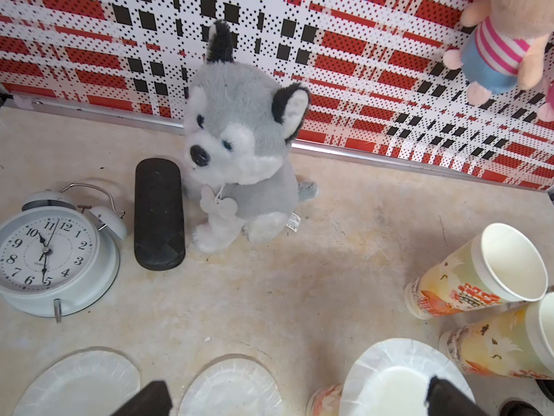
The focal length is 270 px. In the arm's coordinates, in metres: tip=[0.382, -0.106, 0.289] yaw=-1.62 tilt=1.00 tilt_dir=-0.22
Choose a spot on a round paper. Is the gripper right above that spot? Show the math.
Round paper: at (229, 415)
Going straight down, the gripper lands at: (237, 399)
Gap right in the image ~ -0.007 m
Gap up in the image ~ -0.015 m
Image right, in the arm's axes = (cos(yaw), sin(yaw)) = (cos(-1.62), sin(-1.62)) = (-0.049, -0.999)
Image up, in the arm's axes = (-sin(yaw), cos(yaw)) = (0.999, -0.049)
Move = gap right * image right + gap up * image up = -0.007 * (-0.049, -0.999) + (-0.015) * (0.999, -0.049) = (-0.015, 0.008) m
Goal = tip + move = (0.382, -0.106) + (-0.015, 0.008) = (0.367, -0.098) m
Distance to move = sqrt((-0.015)**2 + 0.008**2) = 0.017 m
Lined up (within 0.02 m)? 0.017 < 0.02, so yes
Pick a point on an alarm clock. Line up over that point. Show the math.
Alarm clock: at (51, 255)
Going straight down, the gripper lands at: (237, 399)
Gap right in the image ~ -0.222 m
Gap up in the image ~ 0.131 m
Image right, in the arm's axes = (cos(yaw), sin(yaw)) = (cos(-1.62), sin(-1.62)) = (-0.049, -0.999)
Image up, in the arm's axes = (-sin(yaw), cos(yaw)) = (0.999, -0.049)
Move = gap right * image right + gap up * image up = -0.222 * (-0.049, -0.999) + 0.131 * (0.999, -0.049) = (0.142, 0.215) m
Goal = tip + move = (0.382, -0.106) + (0.142, 0.215) = (0.524, 0.109) m
Distance to move = sqrt(0.142**2 + 0.215**2) = 0.258 m
Lined up before moving (within 0.02 m)? 0.258 >= 0.02, so no
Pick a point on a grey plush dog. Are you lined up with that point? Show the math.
Grey plush dog: at (243, 122)
Going straight down, the gripper lands at: (237, 399)
Gap right in the image ~ -0.032 m (as if seen from straight overhead; perspective puts the point's pixel right of the landing spot)
Gap up in the image ~ 0.207 m
Image right, in the arm's axes = (cos(yaw), sin(yaw)) = (cos(-1.62), sin(-1.62)) = (-0.049, -0.999)
Image up, in the arm's axes = (-sin(yaw), cos(yaw)) = (0.999, -0.049)
Move = gap right * image right + gap up * image up = -0.032 * (-0.049, -0.999) + 0.207 * (0.999, -0.049) = (0.208, 0.022) m
Goal = tip + move = (0.382, -0.106) + (0.208, 0.022) = (0.590, -0.084) m
Distance to move = sqrt(0.208**2 + 0.022**2) = 0.209 m
Lined up (within 0.02 m)? 0.209 >= 0.02, so no
